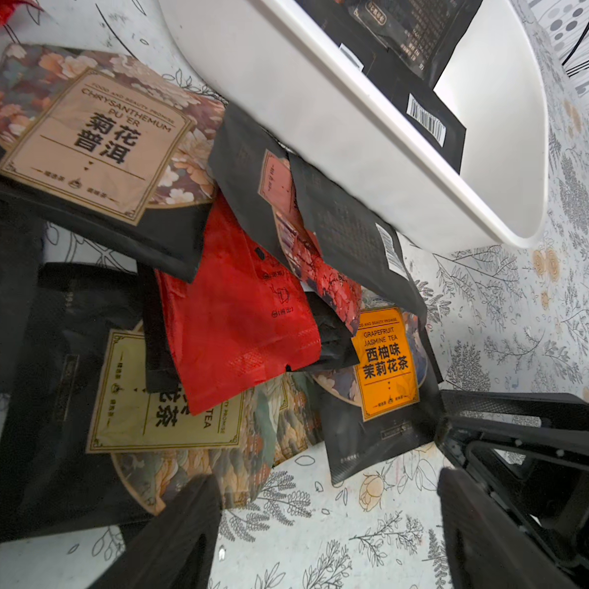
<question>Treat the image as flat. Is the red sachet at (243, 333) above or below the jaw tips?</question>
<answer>above</answer>
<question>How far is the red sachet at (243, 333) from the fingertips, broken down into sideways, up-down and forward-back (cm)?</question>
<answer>3 left / 3 up / 3 forward</answer>
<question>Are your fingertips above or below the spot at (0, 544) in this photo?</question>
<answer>above</answer>
